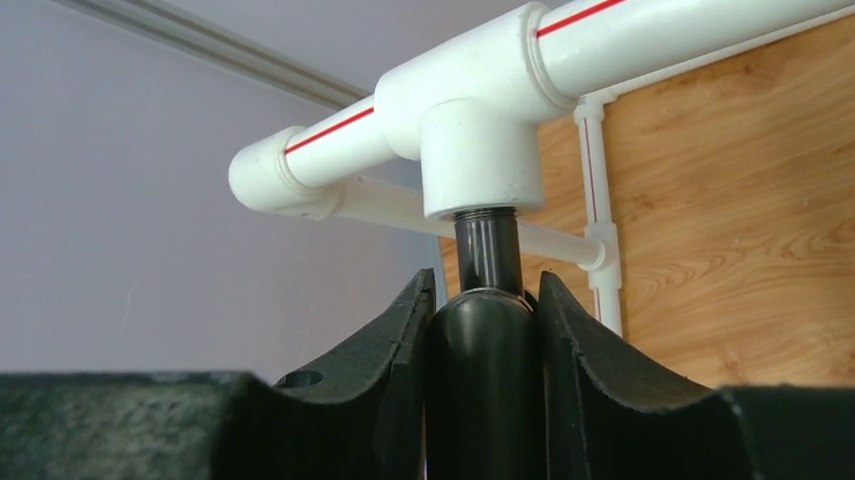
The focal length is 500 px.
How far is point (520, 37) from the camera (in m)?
0.135
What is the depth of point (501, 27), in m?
0.140
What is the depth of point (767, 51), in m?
0.469
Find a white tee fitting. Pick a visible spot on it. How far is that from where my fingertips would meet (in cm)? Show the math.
Where the fingertips would meet: at (489, 278), depth: about 14.9 cm
White tee fitting: at (465, 99), depth: about 14.7 cm
Ahead = object depth - fingertip depth = 14.7 - 14.9 = -0.2 cm
Right of the fingertips: about -0.7 cm
Down from the fingertips: about -5.3 cm
Total distance = sqrt(ahead^2 + right^2 + down^2) = sqrt((-0.2)^2 + (-0.7)^2 + (-5.3)^2) = 5.3 cm
